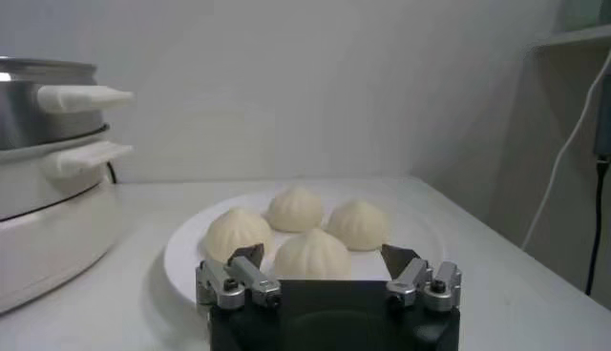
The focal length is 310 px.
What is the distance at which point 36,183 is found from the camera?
279 millimetres

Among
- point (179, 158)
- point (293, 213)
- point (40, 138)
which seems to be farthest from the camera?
point (179, 158)

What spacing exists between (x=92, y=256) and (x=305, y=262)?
24.1cm

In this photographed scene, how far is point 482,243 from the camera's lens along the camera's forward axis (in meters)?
0.420

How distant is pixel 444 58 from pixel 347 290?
0.619 metres

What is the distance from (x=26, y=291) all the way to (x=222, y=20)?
0.505 meters

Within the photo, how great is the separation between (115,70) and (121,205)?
26.3 cm

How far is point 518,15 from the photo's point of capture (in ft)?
2.036

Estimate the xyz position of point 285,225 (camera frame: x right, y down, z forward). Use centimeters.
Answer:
(-3.1, 6.5, 41.6)

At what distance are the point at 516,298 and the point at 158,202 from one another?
53.1 centimetres

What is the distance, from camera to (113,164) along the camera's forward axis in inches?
25.08

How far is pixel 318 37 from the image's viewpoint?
23.69 inches

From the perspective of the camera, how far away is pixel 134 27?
22.49 inches

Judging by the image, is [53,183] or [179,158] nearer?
[53,183]

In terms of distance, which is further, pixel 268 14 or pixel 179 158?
pixel 179 158

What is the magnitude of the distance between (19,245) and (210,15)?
47.6 centimetres

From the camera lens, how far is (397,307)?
5.67 inches

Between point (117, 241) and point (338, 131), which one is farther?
point (338, 131)

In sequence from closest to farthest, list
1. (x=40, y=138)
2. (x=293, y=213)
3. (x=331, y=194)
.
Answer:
(x=40, y=138), (x=293, y=213), (x=331, y=194)

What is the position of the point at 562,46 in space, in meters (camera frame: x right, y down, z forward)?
(0.494, -0.254, 0.603)

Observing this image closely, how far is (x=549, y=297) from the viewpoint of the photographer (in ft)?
1.004

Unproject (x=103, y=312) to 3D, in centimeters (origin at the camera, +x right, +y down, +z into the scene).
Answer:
(-19.1, 12.6, 28.8)

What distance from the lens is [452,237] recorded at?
43.8 centimetres
